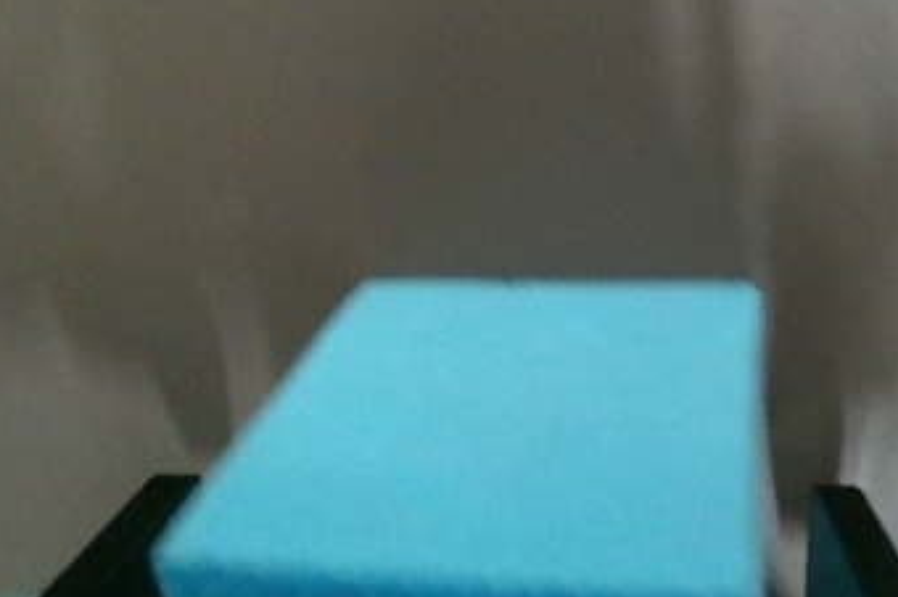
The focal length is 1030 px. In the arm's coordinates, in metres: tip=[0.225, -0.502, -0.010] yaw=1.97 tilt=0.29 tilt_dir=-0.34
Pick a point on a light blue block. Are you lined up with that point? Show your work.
Light blue block: at (474, 556)
Spot straight below the gripper: (509, 538)
Gap right in the image ~ 0.014 m (measured parallel to the ground, though from here the point appears left of the landing spot)
Gap up in the image ~ 0.046 m
Image right, in the arm's axes = (cos(yaw), sin(yaw)) = (cos(1.97), sin(1.97)) = (-0.389, 0.921)
Image up, in the arm's axes = (-sin(yaw), cos(yaw)) = (-0.921, -0.389)
Move = gap right * image right + gap up * image up = 0.014 * (-0.389, 0.921) + 0.046 * (-0.921, -0.389) = (-0.048, -0.005) m
Target = tip + move = (0.225, -0.502) + (-0.048, -0.005) = (0.177, -0.507) m
Distance to move = sqrt((-0.048)**2 + (-0.005)**2) = 0.048 m
Lined up (within 0.02 m)? 0.048 >= 0.02, so no
